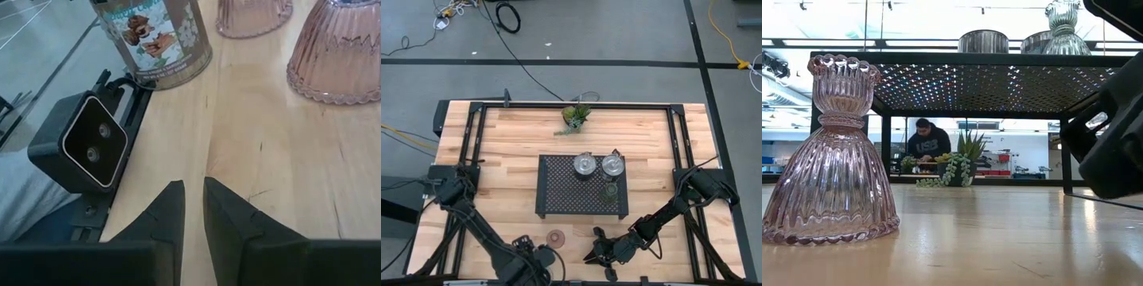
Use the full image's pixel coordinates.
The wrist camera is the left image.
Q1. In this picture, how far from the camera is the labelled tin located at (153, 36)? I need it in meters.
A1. 0.185

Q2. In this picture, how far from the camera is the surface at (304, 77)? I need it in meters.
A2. 0.165

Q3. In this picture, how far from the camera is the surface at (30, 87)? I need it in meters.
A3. 2.150

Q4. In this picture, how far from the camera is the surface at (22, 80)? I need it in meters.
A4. 2.321

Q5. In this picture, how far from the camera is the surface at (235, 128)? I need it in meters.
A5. 0.170

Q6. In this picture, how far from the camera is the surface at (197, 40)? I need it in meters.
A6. 0.204

